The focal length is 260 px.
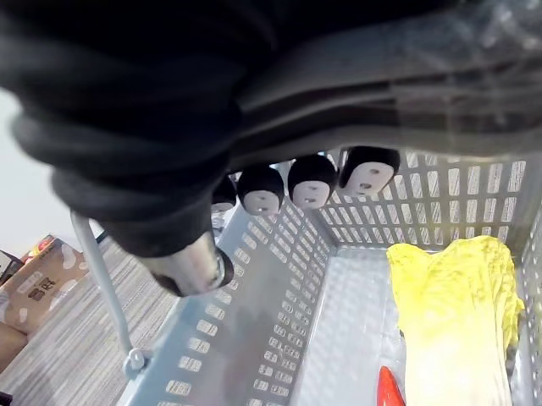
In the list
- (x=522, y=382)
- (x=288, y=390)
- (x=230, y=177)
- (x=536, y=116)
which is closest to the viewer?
(x=536, y=116)

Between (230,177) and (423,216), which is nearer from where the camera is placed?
(230,177)

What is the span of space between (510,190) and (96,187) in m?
0.297

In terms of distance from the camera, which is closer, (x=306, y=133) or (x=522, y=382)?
(x=306, y=133)

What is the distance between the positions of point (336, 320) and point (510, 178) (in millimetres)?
228

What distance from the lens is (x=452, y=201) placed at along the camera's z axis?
0.245 meters

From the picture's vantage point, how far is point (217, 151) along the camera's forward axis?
0.060 m

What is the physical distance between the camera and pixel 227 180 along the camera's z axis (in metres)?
0.104

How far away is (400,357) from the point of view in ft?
0.856

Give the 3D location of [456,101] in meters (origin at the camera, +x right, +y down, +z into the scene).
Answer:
(0.046, -0.027, 0.061)

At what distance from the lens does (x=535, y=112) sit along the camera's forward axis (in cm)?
6.1

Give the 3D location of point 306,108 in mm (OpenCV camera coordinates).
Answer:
(11, -27, 67)

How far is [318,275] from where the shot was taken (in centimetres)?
34.6

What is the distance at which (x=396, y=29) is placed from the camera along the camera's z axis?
0.171 feet

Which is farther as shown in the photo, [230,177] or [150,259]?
[230,177]

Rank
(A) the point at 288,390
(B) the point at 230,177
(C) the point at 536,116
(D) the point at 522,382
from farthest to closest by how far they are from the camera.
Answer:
1. (A) the point at 288,390
2. (D) the point at 522,382
3. (B) the point at 230,177
4. (C) the point at 536,116

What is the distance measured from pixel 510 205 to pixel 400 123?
0.244 m

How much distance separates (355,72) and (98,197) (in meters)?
0.064

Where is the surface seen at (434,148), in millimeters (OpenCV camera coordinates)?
(48, -18, 72)

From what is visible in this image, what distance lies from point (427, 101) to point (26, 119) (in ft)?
0.283

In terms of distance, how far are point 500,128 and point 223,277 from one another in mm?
96

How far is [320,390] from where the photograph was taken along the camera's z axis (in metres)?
0.281

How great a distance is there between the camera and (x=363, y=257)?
1.157 feet
